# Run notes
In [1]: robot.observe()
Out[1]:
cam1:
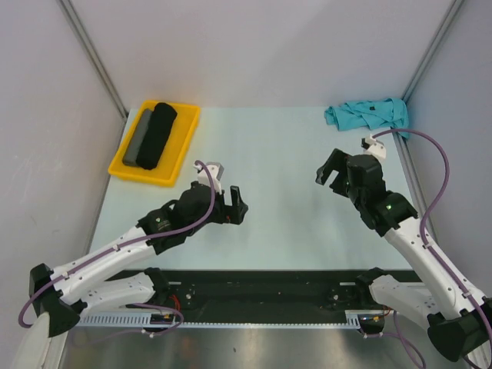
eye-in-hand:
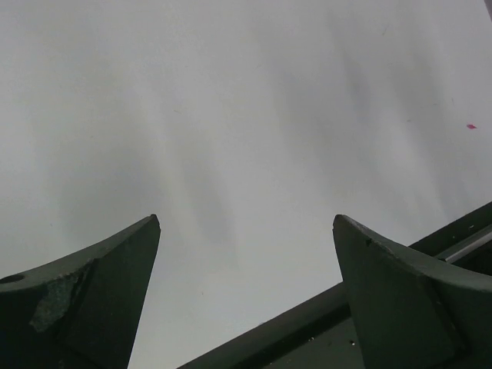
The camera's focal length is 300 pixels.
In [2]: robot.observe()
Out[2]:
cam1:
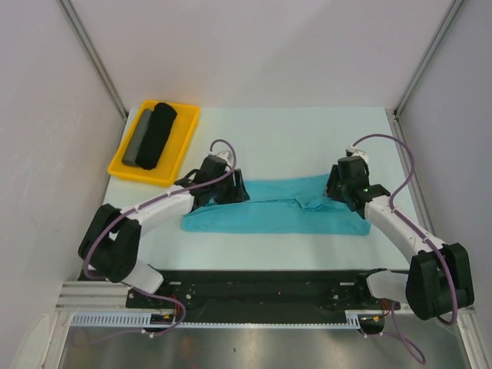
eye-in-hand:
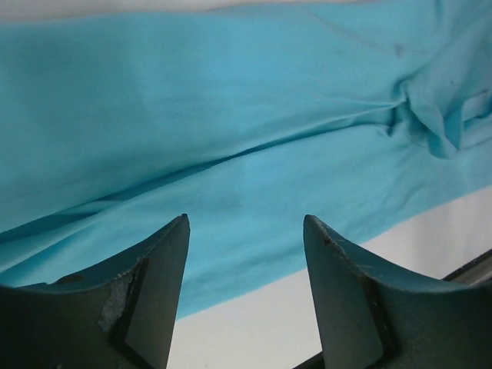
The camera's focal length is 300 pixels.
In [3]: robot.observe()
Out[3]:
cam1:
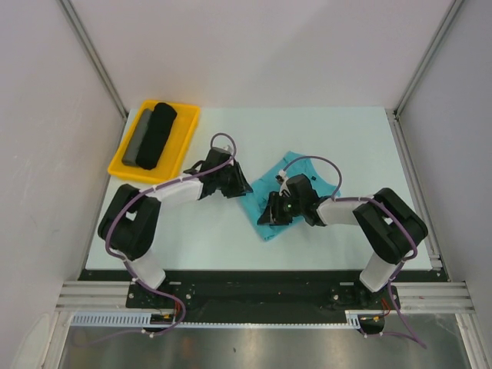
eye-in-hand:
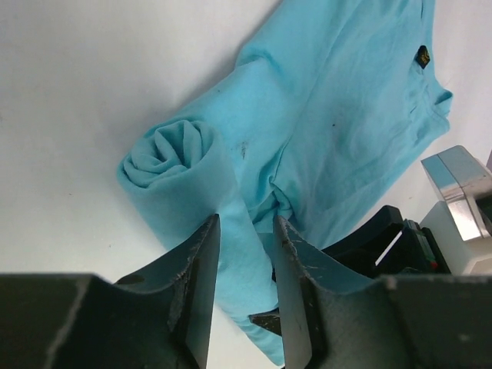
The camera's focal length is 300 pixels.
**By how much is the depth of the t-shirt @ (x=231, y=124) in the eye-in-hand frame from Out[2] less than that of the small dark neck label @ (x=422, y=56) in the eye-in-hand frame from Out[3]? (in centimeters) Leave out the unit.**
7.9

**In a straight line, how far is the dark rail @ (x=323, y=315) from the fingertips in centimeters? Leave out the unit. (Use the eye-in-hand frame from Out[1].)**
26.8

